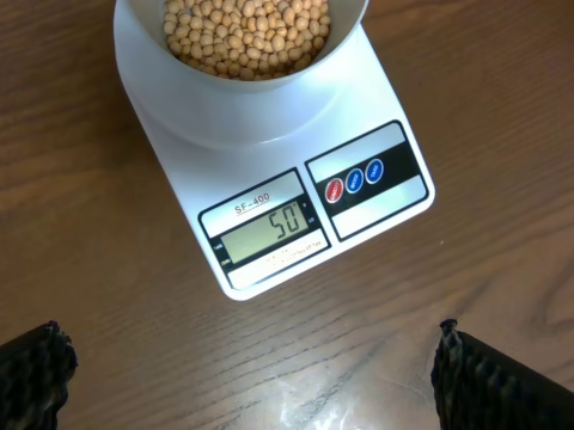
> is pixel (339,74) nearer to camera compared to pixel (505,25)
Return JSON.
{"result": true}
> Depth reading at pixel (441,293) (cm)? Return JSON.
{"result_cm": 27.4}
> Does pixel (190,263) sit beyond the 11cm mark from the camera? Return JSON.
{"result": true}
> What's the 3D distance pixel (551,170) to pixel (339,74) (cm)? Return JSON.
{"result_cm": 17.4}
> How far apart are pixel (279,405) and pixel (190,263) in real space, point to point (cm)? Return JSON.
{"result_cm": 11.0}
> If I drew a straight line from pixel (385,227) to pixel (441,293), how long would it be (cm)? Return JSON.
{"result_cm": 6.5}
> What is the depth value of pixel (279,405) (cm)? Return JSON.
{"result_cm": 25.4}
